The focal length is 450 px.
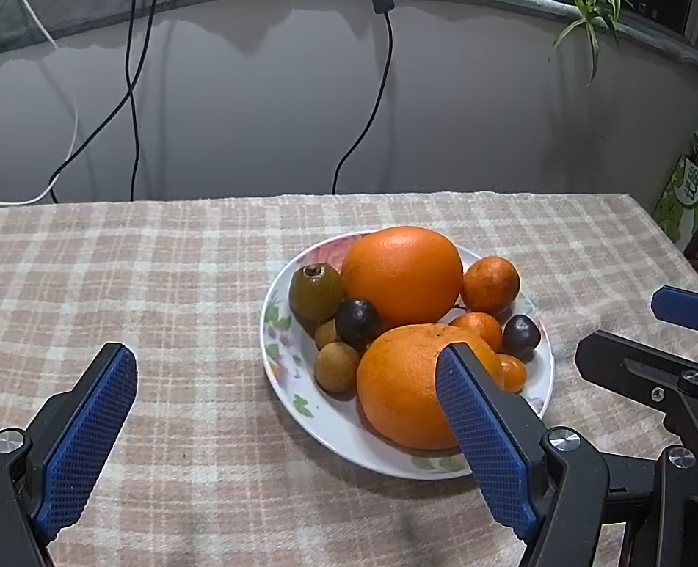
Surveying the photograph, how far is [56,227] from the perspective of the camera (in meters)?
0.311

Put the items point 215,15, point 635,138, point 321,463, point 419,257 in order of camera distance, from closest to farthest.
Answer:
point 321,463 < point 419,257 < point 215,15 < point 635,138

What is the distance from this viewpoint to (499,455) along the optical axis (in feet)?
0.280

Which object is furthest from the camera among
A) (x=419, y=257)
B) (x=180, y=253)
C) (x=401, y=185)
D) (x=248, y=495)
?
(x=401, y=185)

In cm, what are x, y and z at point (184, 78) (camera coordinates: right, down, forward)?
(-17.3, -21.7, 42.4)

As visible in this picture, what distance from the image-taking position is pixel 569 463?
0.075m

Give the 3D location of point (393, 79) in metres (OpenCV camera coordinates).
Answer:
(0.056, -0.235, 0.488)

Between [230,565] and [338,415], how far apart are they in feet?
0.310

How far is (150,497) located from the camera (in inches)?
7.56

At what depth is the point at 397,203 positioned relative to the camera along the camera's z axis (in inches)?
16.06

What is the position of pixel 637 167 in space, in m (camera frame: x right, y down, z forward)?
(0.552, -0.194, 0.706)

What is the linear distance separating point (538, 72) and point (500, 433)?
0.579 m

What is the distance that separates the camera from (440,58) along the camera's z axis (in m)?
0.481

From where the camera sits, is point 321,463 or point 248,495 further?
point 321,463

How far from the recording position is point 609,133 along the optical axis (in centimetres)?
63.1

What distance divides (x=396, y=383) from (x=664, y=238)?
16.93 inches

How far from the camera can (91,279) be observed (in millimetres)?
283

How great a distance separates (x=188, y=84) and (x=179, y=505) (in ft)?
1.355

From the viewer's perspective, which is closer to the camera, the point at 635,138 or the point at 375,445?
the point at 375,445

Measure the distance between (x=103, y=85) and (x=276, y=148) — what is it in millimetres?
217

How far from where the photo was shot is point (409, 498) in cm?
21.6

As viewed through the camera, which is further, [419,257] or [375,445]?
[419,257]

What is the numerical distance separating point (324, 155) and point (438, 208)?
19.2 cm
